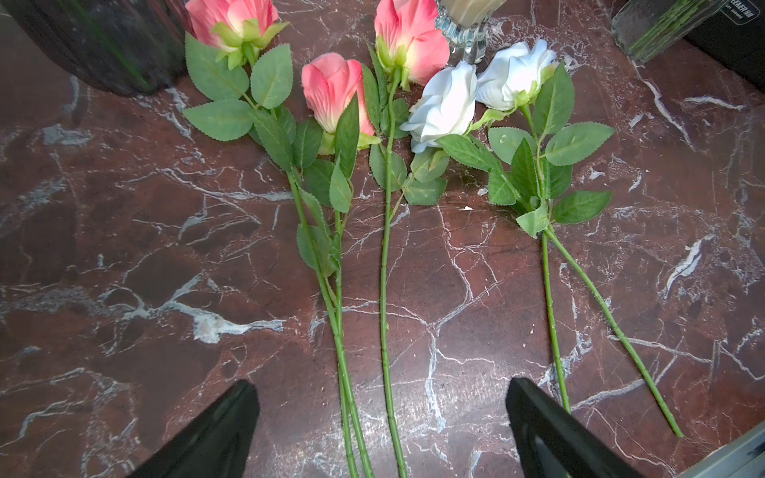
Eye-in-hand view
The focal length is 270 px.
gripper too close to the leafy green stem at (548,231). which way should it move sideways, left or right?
left

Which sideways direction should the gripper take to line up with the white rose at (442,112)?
right

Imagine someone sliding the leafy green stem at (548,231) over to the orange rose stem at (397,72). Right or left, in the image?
left

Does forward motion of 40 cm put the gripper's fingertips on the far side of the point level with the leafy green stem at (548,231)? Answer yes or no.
yes

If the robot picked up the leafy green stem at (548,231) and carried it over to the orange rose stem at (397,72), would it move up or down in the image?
up

